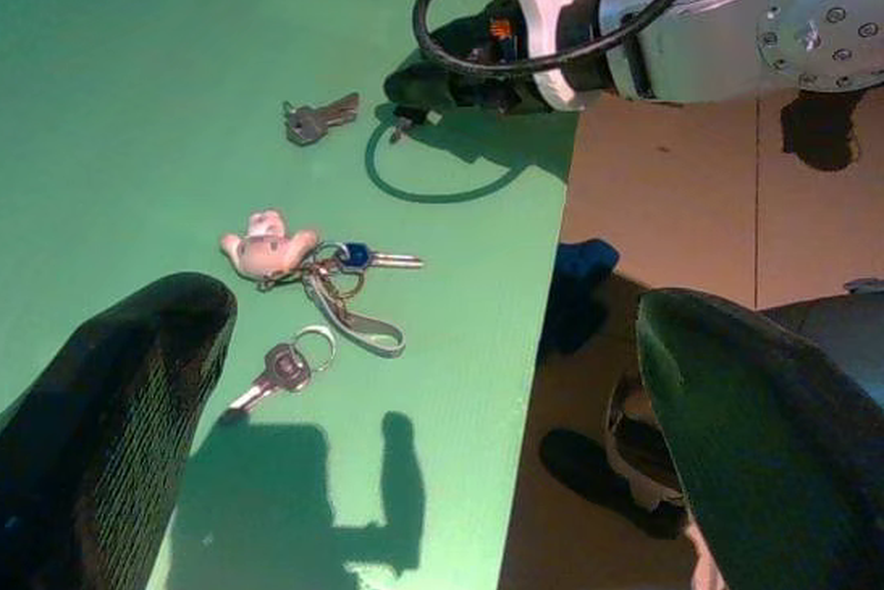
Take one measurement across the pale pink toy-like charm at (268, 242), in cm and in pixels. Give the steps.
True size ≈ 3.4 cm
Endpoints: (239, 272), (285, 226)
Size in the image = √((285 − 239)² + (272 − 226)²) = 65 px
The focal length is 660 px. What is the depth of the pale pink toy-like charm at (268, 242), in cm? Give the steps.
Distance = focal length × true size ÷ size in the image = 660 × 3.4 ÷ 65 = 34.5 cm
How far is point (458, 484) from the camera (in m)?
0.299
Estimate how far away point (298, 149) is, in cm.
39.1
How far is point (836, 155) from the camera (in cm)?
101.7
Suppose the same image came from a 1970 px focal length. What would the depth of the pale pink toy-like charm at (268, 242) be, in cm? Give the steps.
Distance = focal length × true size ÷ size in the image = 1970 × 3.4 ÷ 65 = 103.0 cm
